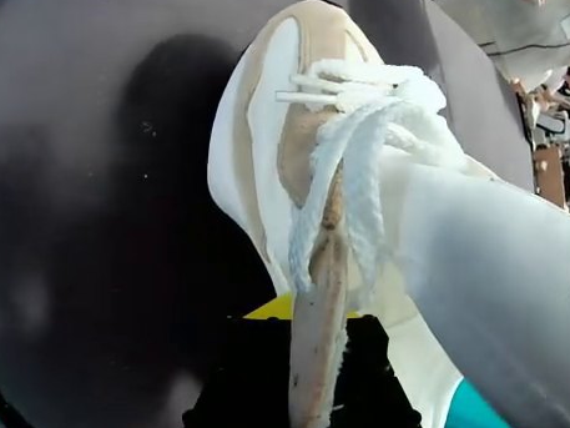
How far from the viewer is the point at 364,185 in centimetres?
7.1

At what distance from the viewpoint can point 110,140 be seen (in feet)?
0.416

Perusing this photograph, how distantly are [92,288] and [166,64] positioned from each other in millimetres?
146

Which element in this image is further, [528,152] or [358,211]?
[528,152]

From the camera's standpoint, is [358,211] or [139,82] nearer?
[358,211]

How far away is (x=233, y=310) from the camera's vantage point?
15.8 centimetres

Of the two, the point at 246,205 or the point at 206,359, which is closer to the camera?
the point at 246,205

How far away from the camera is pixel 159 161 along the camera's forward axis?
5.52 inches

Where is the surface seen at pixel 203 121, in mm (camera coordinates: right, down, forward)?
(-51, -56, 151)

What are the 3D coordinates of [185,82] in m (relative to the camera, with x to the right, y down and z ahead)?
(-0.065, -0.082, 0.145)

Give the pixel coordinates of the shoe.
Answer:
[327, 164]

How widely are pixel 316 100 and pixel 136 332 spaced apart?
0.160 m

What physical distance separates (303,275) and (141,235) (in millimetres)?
108

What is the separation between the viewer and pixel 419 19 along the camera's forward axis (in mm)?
266

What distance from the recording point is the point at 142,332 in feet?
0.435

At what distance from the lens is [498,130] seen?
0.367 m

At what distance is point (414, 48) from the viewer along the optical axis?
25.0 cm

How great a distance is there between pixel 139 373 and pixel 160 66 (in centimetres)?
19.7
